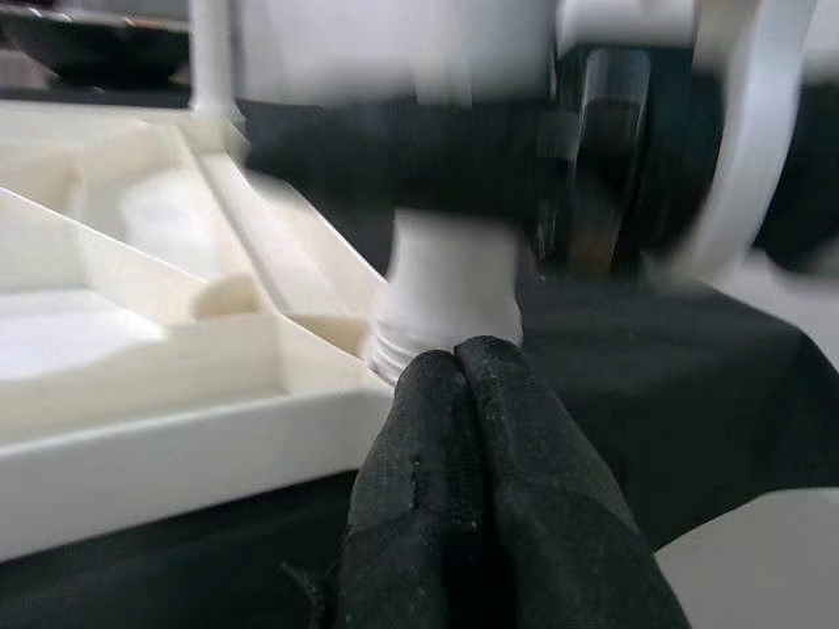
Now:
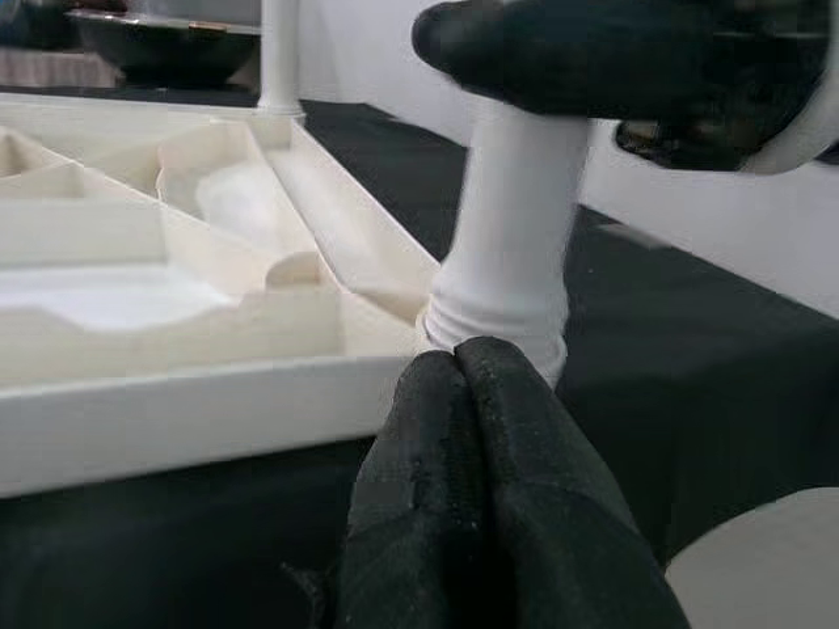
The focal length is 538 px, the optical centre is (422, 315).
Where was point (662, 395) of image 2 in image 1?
[610, 407]
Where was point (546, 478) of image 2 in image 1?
on the gripper
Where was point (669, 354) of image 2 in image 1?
[617, 362]
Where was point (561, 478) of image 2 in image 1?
on the gripper
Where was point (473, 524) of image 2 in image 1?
on the gripper
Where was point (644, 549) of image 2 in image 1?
on the gripper
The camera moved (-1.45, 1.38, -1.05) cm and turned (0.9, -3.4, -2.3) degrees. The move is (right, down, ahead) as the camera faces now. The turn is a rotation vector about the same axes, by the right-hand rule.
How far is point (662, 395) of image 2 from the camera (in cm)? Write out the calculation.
In image 1: (610, 407)
Lens distortion: small
Corrected for the turn = (610, 407) rotated by (-0.9, 3.4, 2.3) degrees = (643, 426)
Disparity in y = 426 - 395 = 31 px
Pixels from centre = 426 - 315 = 111 px
Depth = (focal length * move down - pixels from centre * move ahead) / disparity = (538 * 1.38 - 111 * (-1.05)) / 31 = (742.44 - (-116.55)) / 31 = 858.99 / 31 = 27.7 cm
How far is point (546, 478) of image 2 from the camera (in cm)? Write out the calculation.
In image 1: it moves with the camera, so can't triangulate
Estimated depth ~ 6.1 cm
